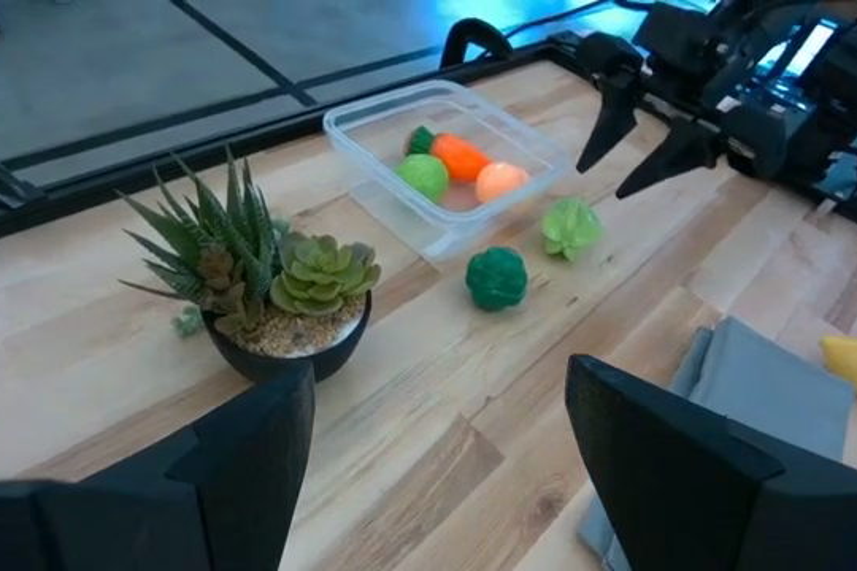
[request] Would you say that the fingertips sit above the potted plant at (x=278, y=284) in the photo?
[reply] no
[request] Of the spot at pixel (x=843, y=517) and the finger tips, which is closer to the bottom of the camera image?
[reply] the spot at pixel (x=843, y=517)
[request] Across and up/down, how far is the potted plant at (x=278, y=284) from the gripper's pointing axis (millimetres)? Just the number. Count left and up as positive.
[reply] [75, -42]
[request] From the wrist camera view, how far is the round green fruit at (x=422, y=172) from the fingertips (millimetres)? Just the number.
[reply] 376
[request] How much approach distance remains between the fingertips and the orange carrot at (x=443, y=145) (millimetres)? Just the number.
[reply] 419
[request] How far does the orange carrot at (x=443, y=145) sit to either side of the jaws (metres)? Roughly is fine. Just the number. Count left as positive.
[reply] -0.04
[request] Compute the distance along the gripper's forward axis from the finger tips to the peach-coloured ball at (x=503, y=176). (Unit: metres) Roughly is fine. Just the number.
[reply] 0.37
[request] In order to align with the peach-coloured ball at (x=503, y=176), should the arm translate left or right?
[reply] right
